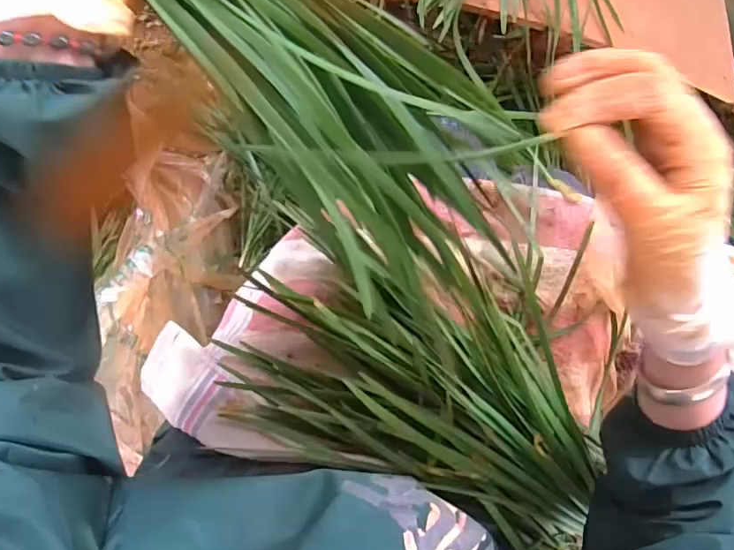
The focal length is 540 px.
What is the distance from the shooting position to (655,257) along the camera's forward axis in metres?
0.212

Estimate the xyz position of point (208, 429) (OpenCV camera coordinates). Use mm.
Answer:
(-125, 124, 408)

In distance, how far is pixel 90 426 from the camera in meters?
0.263

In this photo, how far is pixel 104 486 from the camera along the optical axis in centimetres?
25.8

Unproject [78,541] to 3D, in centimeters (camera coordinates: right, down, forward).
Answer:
(-12.6, 12.0, 19.7)

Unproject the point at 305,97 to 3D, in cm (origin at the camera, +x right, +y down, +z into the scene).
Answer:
(-2.6, -8.2, 23.9)

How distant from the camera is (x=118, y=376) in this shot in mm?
557

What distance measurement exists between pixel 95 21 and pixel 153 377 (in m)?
0.340

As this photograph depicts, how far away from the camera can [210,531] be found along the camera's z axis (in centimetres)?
23.4

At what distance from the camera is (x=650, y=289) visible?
9.03 inches

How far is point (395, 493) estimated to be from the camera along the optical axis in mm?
299

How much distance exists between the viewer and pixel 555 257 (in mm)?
419

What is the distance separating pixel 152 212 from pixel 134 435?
10.49 inches

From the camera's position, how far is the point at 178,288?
612 mm
